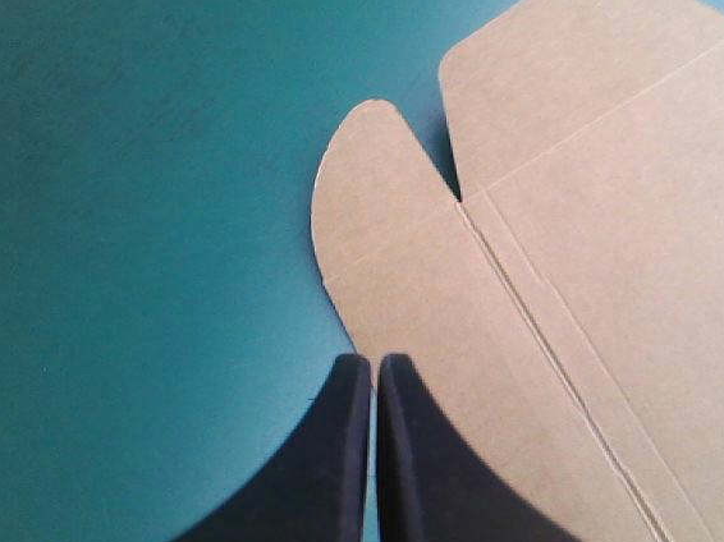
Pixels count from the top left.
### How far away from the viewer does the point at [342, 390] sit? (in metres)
The point at [342, 390] sits about 0.102 m away.

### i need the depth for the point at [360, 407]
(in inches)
It's 3.9 in away.

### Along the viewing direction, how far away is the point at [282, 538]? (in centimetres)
6.5 cm or so.

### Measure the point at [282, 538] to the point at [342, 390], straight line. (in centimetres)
Estimated: 3.8 cm.

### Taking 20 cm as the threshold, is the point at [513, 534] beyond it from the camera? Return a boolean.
False

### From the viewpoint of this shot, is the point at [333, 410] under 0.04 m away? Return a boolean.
False

